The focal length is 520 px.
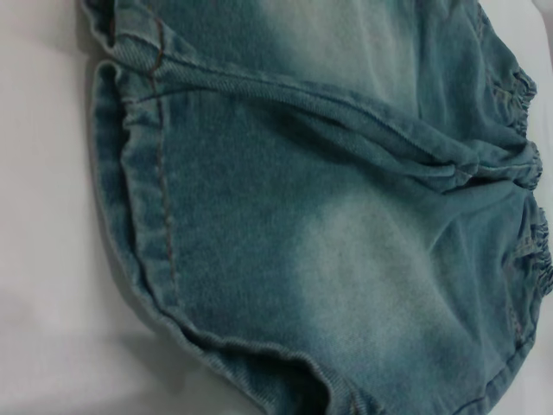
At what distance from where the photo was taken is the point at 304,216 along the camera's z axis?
245mm

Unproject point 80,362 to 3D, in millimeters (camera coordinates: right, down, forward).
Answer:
(-57, 45, 158)

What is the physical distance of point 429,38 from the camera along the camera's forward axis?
38.8 cm

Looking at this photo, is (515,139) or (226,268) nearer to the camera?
(226,268)

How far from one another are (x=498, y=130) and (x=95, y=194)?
1.253ft

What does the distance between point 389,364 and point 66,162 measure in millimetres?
203

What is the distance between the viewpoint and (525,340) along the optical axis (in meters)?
0.465

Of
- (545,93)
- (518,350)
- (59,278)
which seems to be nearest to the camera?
(59,278)

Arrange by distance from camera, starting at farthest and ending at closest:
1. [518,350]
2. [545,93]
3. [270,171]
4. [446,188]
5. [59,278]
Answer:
[545,93]
[518,350]
[446,188]
[270,171]
[59,278]

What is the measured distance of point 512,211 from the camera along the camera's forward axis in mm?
460

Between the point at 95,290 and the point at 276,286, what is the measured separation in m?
0.082

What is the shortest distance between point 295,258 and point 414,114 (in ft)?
0.578

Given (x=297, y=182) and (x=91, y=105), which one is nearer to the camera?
(x=91, y=105)

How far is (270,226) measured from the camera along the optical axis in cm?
22.5

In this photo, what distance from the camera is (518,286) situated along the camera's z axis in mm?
485

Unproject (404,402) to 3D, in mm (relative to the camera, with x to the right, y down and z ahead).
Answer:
(74, 107, 294)

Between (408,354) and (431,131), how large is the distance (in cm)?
12.6

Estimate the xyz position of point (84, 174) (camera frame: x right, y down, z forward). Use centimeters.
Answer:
(-5.9, -1.1, 16.6)

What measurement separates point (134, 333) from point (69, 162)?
0.058 m

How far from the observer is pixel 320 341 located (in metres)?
0.242

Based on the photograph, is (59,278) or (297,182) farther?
(297,182)

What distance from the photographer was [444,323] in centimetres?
33.3

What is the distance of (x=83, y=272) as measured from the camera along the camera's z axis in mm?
162
